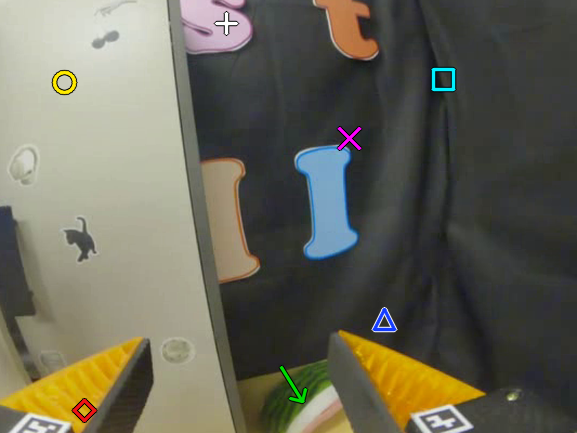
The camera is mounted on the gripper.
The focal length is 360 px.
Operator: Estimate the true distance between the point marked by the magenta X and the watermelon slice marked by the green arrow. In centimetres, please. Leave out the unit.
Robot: 72.8
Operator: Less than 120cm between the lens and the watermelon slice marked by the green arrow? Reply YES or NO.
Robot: YES
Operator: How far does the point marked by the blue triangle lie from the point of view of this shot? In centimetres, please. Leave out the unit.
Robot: 100.8
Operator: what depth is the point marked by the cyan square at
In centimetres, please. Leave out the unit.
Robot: 89.4
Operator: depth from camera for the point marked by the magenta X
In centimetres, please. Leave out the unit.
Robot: 88.6
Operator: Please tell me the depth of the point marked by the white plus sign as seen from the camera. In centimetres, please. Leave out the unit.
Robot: 75.0
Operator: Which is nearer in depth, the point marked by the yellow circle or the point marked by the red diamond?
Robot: point marked by the red diamond
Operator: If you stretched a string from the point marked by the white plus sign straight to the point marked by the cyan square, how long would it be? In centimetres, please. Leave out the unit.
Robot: 64.8
